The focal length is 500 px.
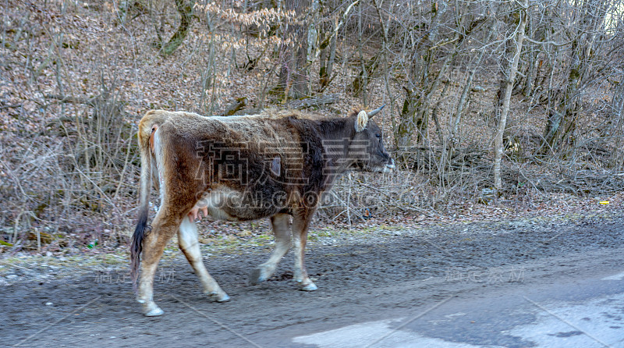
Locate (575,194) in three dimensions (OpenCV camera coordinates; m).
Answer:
(8.42, 0.66, 15.86)

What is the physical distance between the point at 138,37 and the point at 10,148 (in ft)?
23.8

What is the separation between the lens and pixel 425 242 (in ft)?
31.9

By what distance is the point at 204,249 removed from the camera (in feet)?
29.1

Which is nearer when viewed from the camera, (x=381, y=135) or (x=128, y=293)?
(x=128, y=293)

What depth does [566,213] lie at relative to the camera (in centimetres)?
1330

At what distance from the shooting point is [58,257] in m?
7.88

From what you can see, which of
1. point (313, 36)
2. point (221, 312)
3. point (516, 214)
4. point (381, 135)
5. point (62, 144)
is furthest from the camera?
point (313, 36)

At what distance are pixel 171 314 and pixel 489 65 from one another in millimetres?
16465

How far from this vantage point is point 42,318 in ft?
16.6

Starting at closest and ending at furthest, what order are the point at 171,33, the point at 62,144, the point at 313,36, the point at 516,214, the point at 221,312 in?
the point at 221,312 → the point at 62,144 → the point at 516,214 → the point at 313,36 → the point at 171,33

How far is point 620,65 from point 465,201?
9625 mm

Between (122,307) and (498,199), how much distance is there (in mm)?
11978

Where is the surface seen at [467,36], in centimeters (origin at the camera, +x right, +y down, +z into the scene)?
(486, -430, 1551)

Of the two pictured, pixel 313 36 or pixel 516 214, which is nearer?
pixel 516 214

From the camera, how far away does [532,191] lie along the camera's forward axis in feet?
50.3

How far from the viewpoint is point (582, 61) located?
18.2 meters

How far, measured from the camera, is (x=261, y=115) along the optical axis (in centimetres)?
702

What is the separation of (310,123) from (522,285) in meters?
3.69

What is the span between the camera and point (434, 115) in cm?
1738

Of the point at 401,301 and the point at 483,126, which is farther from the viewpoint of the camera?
the point at 483,126

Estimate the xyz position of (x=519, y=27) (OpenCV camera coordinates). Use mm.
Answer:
(6157, -4332, 14695)

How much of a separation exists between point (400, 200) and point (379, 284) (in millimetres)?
6369
